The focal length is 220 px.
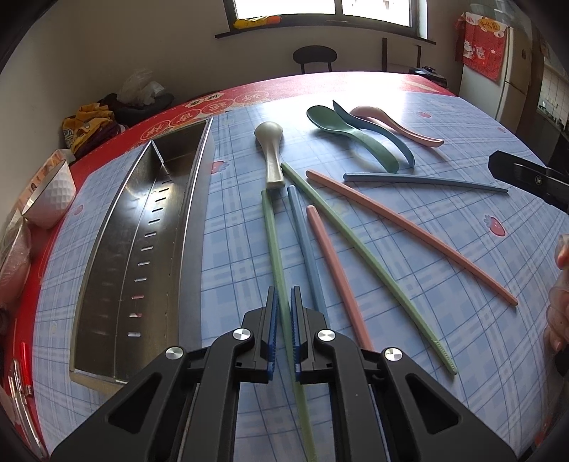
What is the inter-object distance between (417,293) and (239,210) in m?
0.151

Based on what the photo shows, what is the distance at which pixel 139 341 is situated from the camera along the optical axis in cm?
12.0

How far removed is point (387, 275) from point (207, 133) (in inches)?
8.42

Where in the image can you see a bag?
(107, 117)

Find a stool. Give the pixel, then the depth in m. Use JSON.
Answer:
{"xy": [315, 57], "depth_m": 0.889}

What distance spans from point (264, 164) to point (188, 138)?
0.116m

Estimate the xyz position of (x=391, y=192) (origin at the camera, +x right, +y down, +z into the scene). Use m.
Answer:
(0.096, -0.039, 0.175)

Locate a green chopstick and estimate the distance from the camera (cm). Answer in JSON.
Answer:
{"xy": [272, 242], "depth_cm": 15.6}

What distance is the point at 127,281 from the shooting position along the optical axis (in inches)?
5.96

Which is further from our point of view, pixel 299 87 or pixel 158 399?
pixel 299 87

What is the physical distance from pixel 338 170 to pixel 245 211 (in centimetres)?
9.6

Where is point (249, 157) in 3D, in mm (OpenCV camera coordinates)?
(-38, -88, 232)

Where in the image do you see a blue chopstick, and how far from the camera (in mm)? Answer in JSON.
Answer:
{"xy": [306, 245], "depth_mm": 149}

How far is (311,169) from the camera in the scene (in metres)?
0.204

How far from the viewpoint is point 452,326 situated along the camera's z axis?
0.101 metres

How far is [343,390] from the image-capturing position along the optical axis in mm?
51

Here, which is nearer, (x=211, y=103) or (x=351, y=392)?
(x=351, y=392)

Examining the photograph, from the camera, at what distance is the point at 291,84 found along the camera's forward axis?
41.6 cm

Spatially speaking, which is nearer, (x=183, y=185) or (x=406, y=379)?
(x=406, y=379)

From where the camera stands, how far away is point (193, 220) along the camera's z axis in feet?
0.477

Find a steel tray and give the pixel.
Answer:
(192, 213)

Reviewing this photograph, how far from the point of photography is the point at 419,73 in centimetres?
83.6

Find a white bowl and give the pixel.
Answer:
(50,199)
